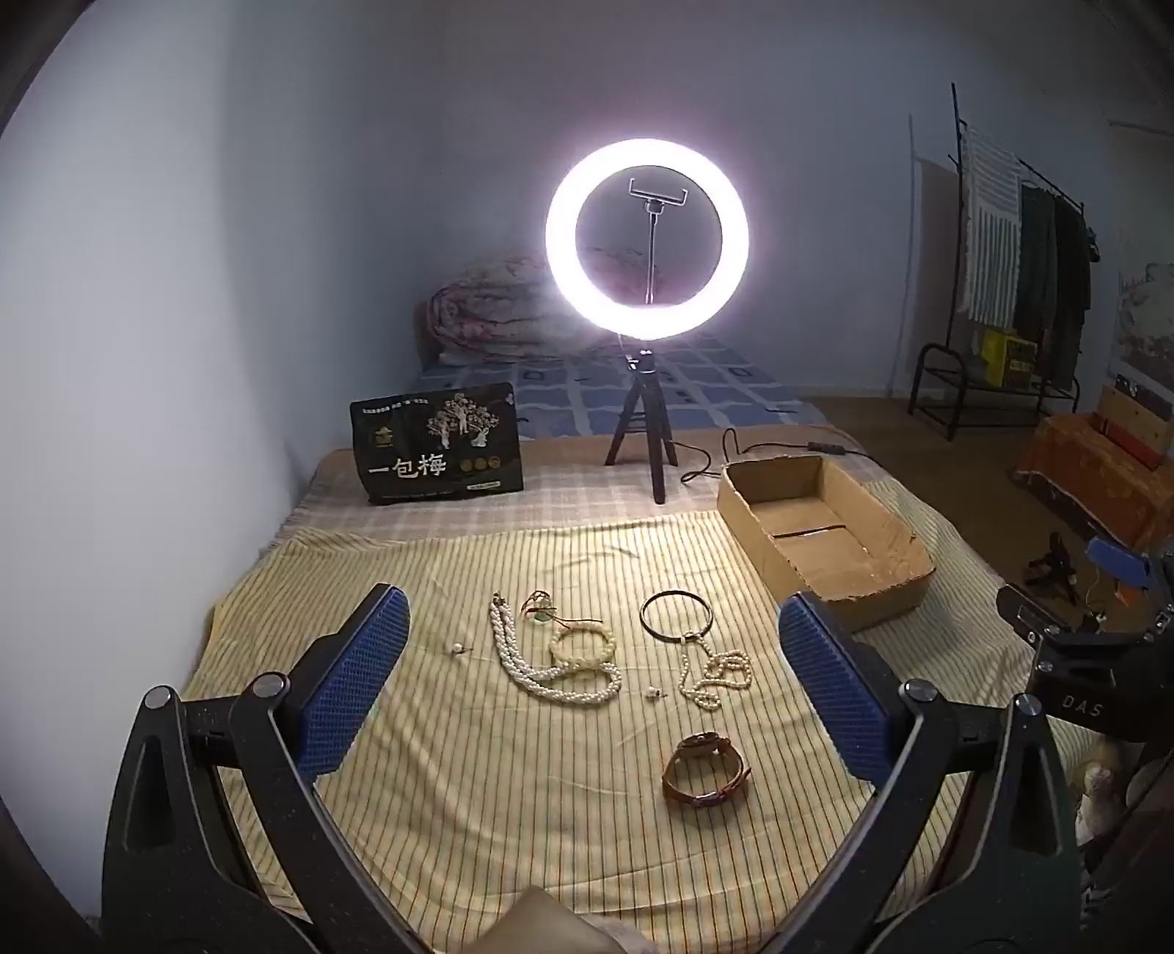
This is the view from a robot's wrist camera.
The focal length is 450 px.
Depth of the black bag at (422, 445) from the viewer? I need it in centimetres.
59.3cm, roughly.
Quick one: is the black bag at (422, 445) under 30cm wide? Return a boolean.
True
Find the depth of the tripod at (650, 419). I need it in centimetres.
Depth: 61.0cm.
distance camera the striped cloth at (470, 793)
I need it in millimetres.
257mm, roughly.
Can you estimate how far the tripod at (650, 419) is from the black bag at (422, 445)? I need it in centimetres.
approx 31.5cm
